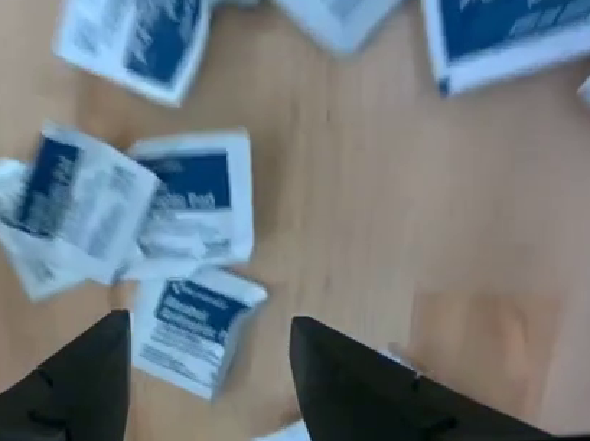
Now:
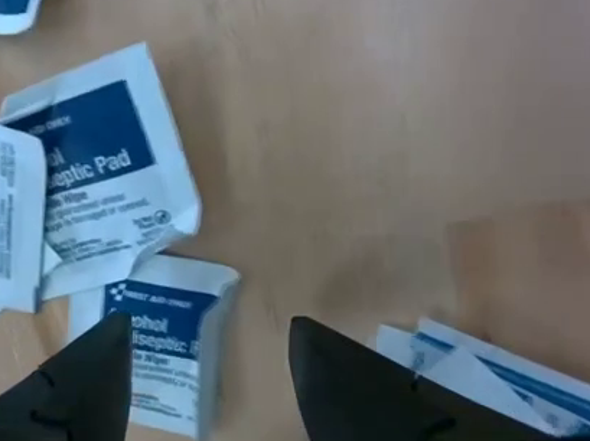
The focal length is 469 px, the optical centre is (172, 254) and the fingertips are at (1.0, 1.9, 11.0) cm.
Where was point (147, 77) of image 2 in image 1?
[243, 154]
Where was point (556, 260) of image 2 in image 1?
[479, 328]
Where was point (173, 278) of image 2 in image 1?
[220, 287]
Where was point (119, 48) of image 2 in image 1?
[228, 129]
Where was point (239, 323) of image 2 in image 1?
[257, 327]
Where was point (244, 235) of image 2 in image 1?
[278, 269]
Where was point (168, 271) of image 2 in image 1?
[217, 281]
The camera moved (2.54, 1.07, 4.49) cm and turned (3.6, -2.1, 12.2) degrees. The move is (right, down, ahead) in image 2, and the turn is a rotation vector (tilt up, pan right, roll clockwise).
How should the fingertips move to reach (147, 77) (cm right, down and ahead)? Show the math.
Same point in image 1: (243, 154)
Lens distortion: small
Without the rotation = (243, 154) rotated by (-3.6, 2.1, -12.2) degrees = (240, 169)
Parallax in x = 240 - 147 = 93 px
Pixels from centre = 240 - 172 = 68 px
Depth = (focal length * move right - pixels from centre * move ahead) / parallax = (469 * 2.54 - 68 * 4.49) / 93 = (1191.26 - 305.32) / 93 = 885.94 / 93 = 9.5 cm
Right of the camera = (x - centre x) * depth / focal length = (147 - 172) * 9.5 / 469 = -0.5 cm
Down from the camera = (y - centre y) * depth / focal length = (77 - 254) * 9.5 / 469 = -3.6 cm
From the fingertips = (right, down, depth) - fingertips = (-0.5, -3.6, 9.5) - (1.0, 1.9, 11.0) = (-1.5, -5.5, -1.5) cm
If I closed now, would that point be between the fingertips? no
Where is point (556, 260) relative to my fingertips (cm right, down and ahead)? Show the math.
Same point in image 1: (479, 328)
Lens distortion: small
Without the rotation = (479, 328) rotated by (-3.6, 2.1, -12.2) degrees = (519, 290)
Parallax in x = 519 - 556 = -37 px
Pixels from centre = 519 - 172 = 347 px
Depth = (focal length * move right - pixels from centre * move ahead) / parallax = (469 * 2.54 - 347 * 4.49) / (-37) = (1191.26 - 1558.03) / (-37) = -366.77 / (-37) = 9.9 cm
Right of the camera = (x - centre x) * depth / focal length = (556 - 172) * 9.9 / 469 = 8.1 cm
Down from the camera = (y - centre y) * depth / focal length = (260 - 254) * 9.9 / 469 = 0.1 cm
From the fingertips = (right, down, depth) - fingertips = (8.1, 0.1, 9.9) - (1.0, 1.9, 11.0) = (7.1, -1.8, -1.1) cm
If I closed now, would that point be between the fingertips? no
